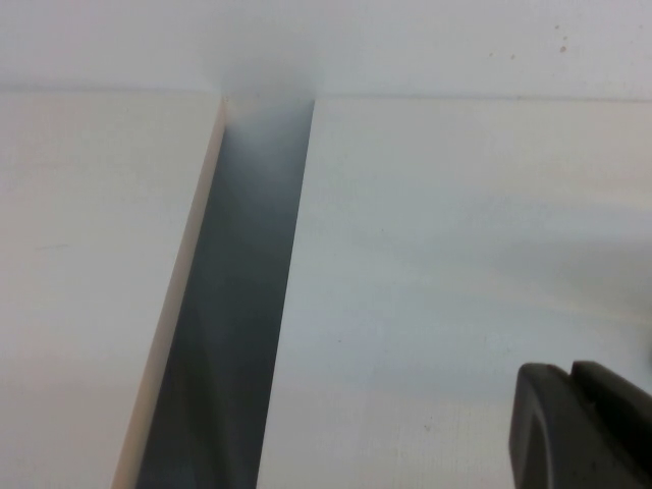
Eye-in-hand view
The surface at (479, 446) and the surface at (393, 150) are 291 mm apart.
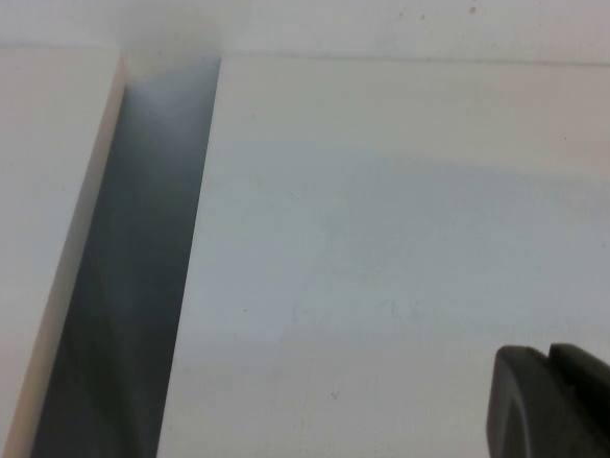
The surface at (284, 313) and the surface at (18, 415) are 138 mm apart.
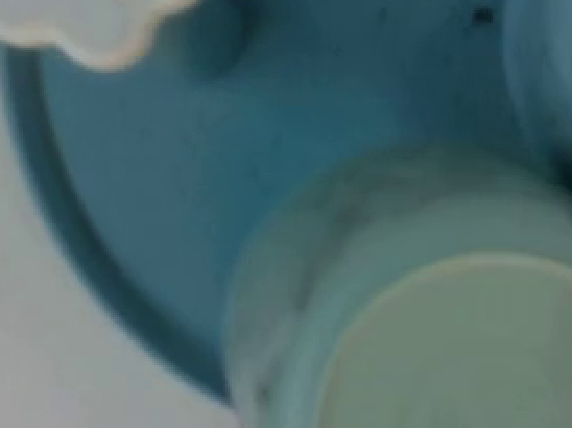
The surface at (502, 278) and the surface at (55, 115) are 166 mm apart.
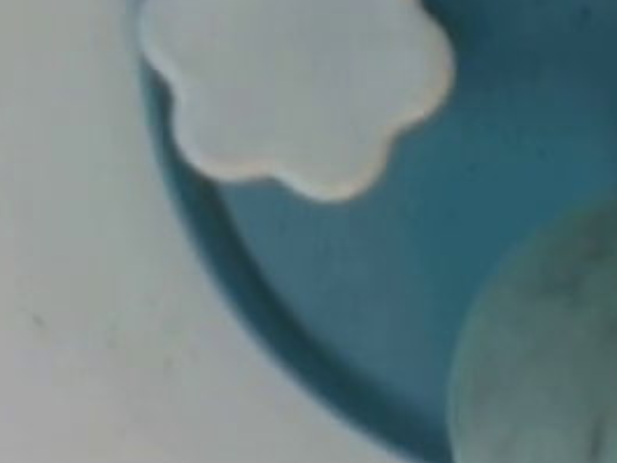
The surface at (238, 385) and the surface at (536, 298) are 108 mm apart.
